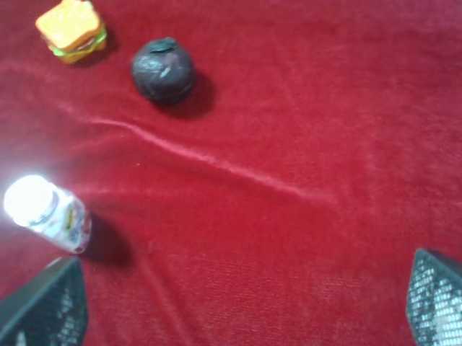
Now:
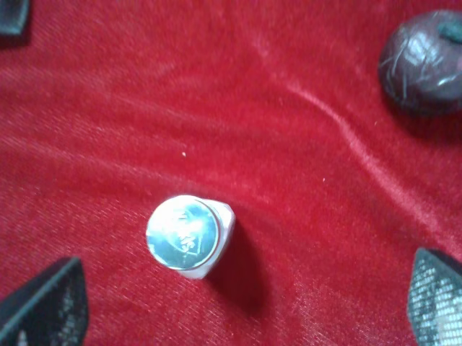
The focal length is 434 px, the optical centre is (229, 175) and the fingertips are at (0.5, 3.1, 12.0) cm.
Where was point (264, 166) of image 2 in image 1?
[97, 172]
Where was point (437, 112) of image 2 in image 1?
[177, 94]
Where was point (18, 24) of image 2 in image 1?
out of view
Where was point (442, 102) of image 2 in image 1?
[171, 86]
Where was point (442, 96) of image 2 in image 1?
[168, 82]
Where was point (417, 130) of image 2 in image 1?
[180, 114]
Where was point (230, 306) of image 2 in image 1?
[108, 267]
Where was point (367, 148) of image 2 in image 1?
[156, 136]
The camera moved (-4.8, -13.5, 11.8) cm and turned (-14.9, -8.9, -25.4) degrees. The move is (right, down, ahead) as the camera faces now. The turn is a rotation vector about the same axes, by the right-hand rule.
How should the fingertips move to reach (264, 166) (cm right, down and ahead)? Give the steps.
In image 1: (97, 172)
Lens distortion: small
Corrected for the turn = (97, 172) rotated by (14.9, 8.9, 25.4) degrees = (201, 18)
Parallax in y = 18 - 166 = -148 px
Pixels from centre = 18 - 175 = -157 px
Depth = (focal length * move down - pixels from centre * move ahead) / parallax = (434 * (-13.5) - (-157) * 11.8) / (-148) = (-5859 - (-1852.6)) / (-148) = -4006.4 / (-148) = 27.1 cm
Right of the camera = (x - centre x) * depth / focal length = (264 - 229) * 27.1 / 434 = 2.2 cm
Down from the camera = (y - centre y) * depth / focal length = (166 - 175) * 27.1 / 434 = -0.6 cm
Offset = (right, down, depth) - fingertips = (2.2, -0.6, 27.1) - (0.5, 3.1, 12.0) = (1.7, -3.7, 15.1) cm
Would closing now pinch that exact spot? no
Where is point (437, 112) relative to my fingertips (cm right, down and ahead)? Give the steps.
In image 1: (177, 94)
Lens distortion: small
Corrected for the turn = (177, 94) rotated by (14.9, 8.9, 25.4) degrees = (311, -29)
Parallax in y = -29 - 112 = -141 px
Pixels from centre = -29 - 175 = -204 px
Depth = (focal length * move down - pixels from centre * move ahead) / parallax = (434 * (-13.5) - (-204) * 11.8) / (-141) = (-5859 - (-2407.2)) / (-141) = -3451.8 / (-141) = 24.5 cm
Right of the camera ≈ 11.6 cm
Down from the camera ≈ -3.5 cm
Offset = (right, down, depth) - fingertips = (11.6, -3.5, 24.5) - (0.5, 3.1, 12.0) = (11.1, -6.6, 12.5) cm
Would closing now pinch that exact spot? no
